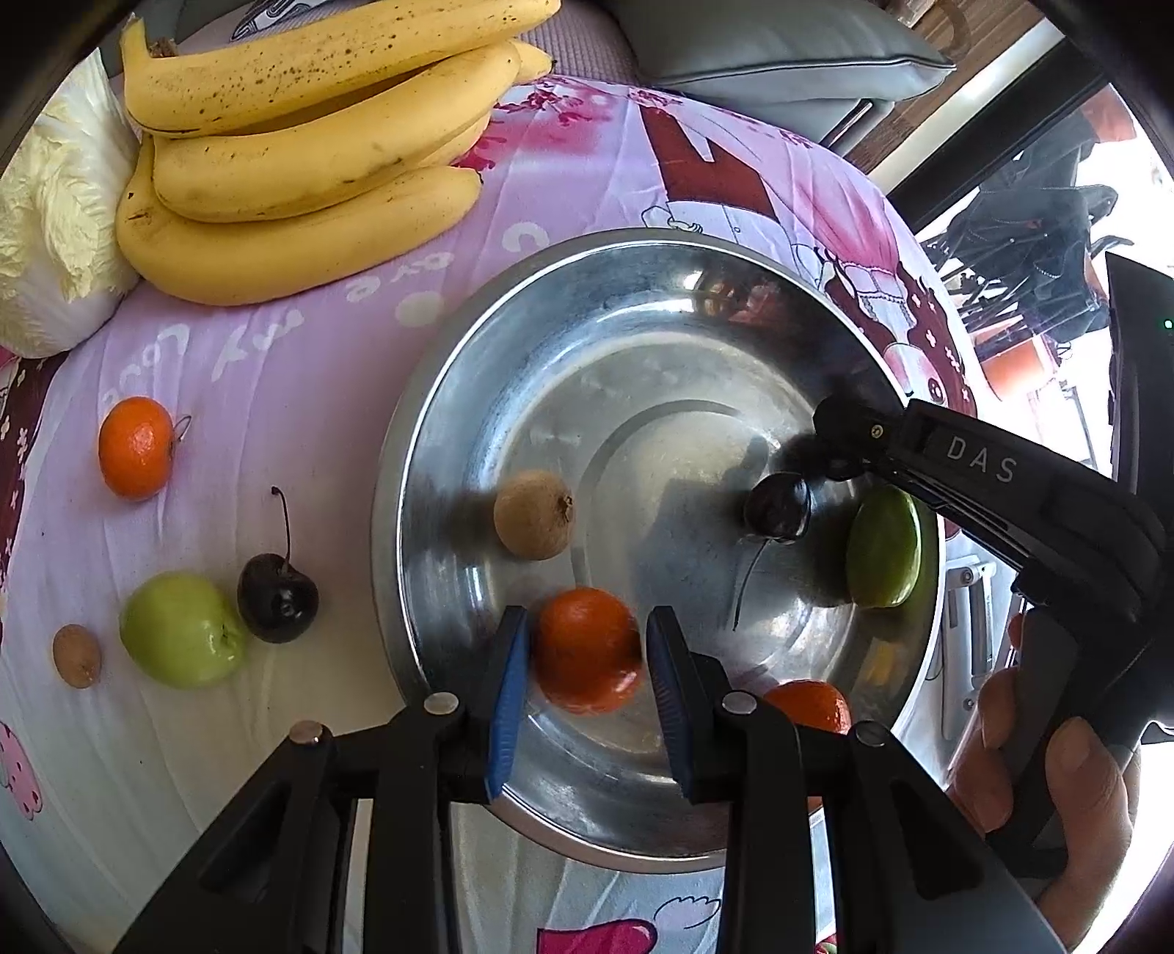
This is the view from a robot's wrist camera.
Q1. If the orange mandarin at pixel (583, 649) is nudged a bit to the right in the camera view, does the horizontal gap between it and the dark cherry at pixel (778, 507) shrink?
A1. yes

Q2. To check whether a tray fits between them, you run a ruler from the brown kiwi-like fruit at pixel (533, 514) toward the green fruit at pixel (884, 547). Which way in the picture does it point, right or left?
A2. right

Q3. To hide the dark cherry at pixel (778, 507), which half of the photo should you cover, the right or left?
A3. right

Q4. If the orange mandarin at pixel (583, 649) drifted to the left in the image, would it gain clearance from the green fruit at pixel (884, 547)?
A4. yes

